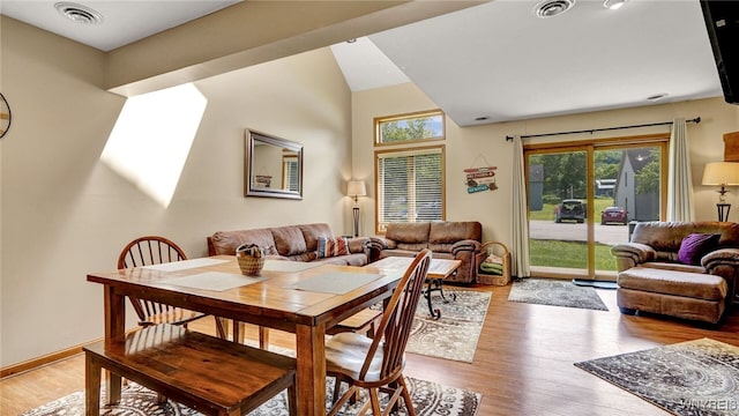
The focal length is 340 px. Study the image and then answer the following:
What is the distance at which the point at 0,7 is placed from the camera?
2152mm

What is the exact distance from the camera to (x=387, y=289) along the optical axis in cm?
155

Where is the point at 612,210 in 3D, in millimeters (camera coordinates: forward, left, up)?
(4887, -3527, -42)

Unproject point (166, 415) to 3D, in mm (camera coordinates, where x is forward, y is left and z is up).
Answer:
(1793, 1079, -1103)

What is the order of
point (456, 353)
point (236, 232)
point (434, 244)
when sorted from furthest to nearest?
point (434, 244), point (236, 232), point (456, 353)

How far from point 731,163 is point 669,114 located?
0.97 metres

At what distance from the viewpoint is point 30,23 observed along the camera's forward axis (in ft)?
7.74

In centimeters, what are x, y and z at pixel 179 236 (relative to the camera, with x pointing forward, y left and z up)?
(333, 188, -28)

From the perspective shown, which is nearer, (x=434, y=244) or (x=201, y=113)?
(x=201, y=113)

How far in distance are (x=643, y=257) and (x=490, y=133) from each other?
2.71m

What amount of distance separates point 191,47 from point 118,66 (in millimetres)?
880

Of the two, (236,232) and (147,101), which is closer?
(147,101)

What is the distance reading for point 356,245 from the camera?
5.11 meters

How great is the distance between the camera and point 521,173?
5.21 metres

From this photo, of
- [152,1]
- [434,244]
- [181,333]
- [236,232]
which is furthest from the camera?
[434,244]

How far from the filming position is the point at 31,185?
2377 millimetres

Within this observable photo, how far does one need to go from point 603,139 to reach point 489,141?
5.15ft

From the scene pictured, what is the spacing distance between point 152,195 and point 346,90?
427 centimetres

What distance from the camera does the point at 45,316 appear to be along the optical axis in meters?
2.45

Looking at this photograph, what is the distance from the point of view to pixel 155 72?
97.9 inches

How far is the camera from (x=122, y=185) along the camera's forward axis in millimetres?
2906

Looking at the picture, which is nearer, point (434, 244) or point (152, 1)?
point (152, 1)

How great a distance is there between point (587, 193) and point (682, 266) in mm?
1587
